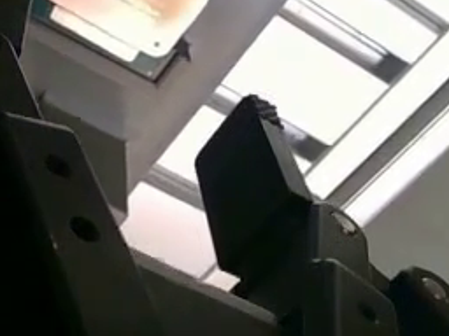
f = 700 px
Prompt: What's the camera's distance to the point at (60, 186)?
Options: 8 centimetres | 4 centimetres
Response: 8 centimetres

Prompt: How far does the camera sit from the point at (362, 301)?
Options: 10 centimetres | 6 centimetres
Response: 10 centimetres

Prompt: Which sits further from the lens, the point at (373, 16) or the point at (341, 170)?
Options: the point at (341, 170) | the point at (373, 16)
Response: the point at (341, 170)

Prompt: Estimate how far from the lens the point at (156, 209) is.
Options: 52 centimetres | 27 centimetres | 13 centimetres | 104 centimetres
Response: 27 centimetres

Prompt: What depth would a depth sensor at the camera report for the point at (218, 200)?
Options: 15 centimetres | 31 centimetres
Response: 15 centimetres

